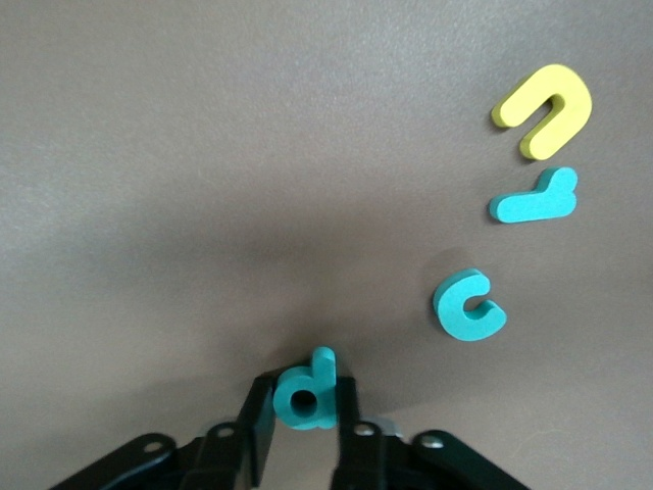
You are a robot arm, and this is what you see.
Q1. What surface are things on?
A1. They are on a plain, smooth grayish-brown surface.

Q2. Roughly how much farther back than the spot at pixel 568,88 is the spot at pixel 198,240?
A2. 22 millimetres.

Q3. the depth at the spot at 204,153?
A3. 133 millimetres.

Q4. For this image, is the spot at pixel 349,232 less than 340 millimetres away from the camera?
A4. Yes.

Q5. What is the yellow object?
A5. It is a yellow toy piece shaped like a hook or a lowercase letter n.

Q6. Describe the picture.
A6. A black gripper holds a blue letter d above a plain grayish surface, with two other blue letter-like pieces and a yellow one lying to the right.

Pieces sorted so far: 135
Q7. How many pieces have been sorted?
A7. 135 pieces

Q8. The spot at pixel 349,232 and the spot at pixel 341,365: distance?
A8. 53 millimetres.

